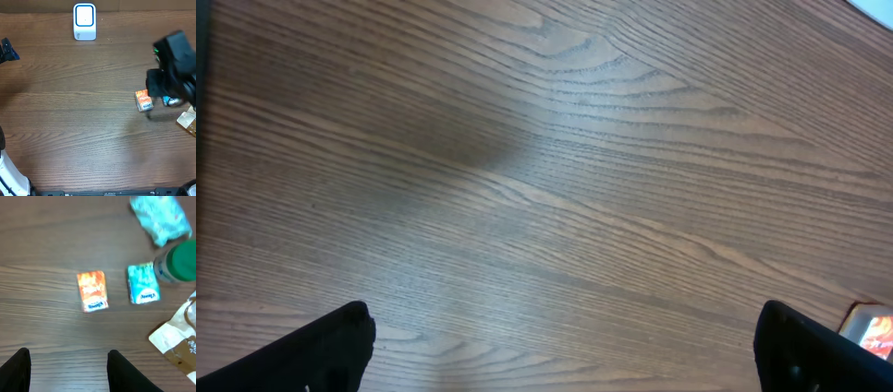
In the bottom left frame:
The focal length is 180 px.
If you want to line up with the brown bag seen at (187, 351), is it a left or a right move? right
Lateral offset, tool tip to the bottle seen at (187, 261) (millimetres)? 175 mm right
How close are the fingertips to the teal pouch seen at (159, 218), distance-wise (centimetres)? 33.9 cm
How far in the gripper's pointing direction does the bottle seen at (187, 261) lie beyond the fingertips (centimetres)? 19.9 cm
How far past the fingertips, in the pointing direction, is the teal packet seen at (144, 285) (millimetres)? 237 mm
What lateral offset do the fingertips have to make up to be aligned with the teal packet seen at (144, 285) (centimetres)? 13.1 cm right
